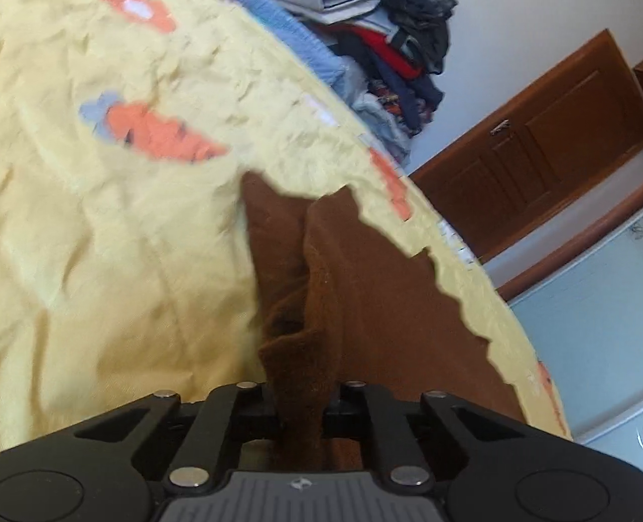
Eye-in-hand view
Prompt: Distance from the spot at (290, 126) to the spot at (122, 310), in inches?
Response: Roughly 11.5 inches.

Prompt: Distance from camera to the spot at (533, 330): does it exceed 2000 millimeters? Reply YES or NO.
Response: NO

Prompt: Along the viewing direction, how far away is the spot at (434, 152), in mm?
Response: Roughly 2332 millimeters.

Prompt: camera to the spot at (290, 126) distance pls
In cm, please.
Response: I'd estimate 36.9 centimeters.

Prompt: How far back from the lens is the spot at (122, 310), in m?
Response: Close to 0.128 meters.

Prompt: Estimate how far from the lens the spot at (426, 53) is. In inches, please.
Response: Close to 62.7 inches.

